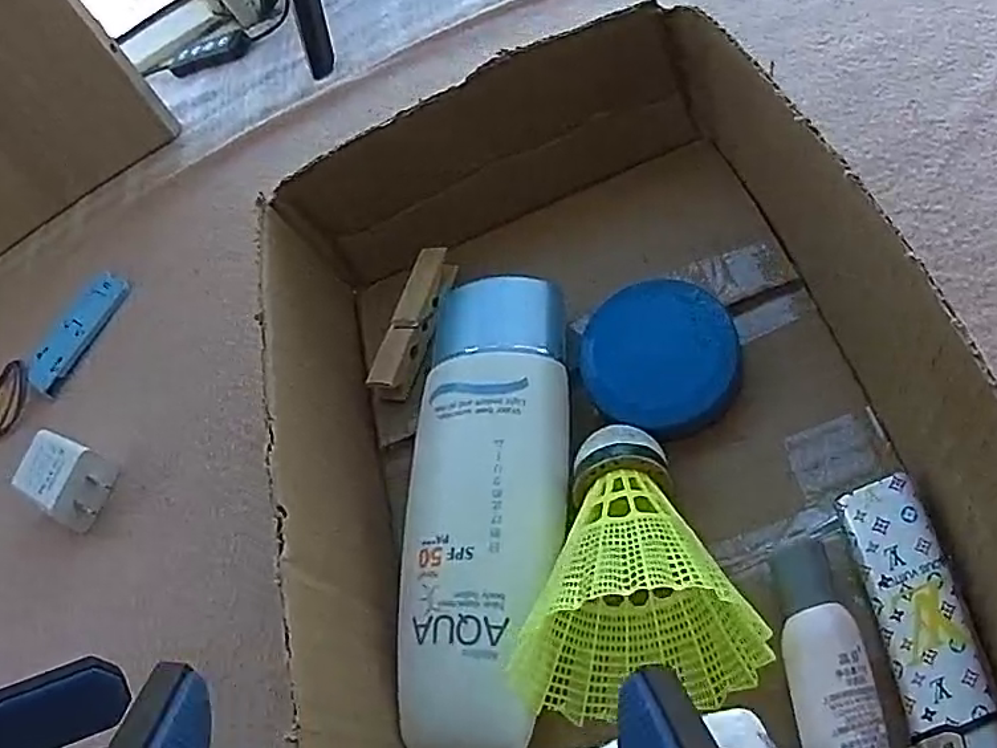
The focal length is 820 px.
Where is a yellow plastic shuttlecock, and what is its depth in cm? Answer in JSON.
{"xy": [638, 590], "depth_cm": 17.2}
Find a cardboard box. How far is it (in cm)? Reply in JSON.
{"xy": [607, 154], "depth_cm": 28.4}
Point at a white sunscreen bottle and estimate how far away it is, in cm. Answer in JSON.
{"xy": [489, 440], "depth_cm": 22.9}
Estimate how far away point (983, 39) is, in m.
0.239
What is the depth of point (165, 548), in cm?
32.4
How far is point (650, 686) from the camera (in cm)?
10.4
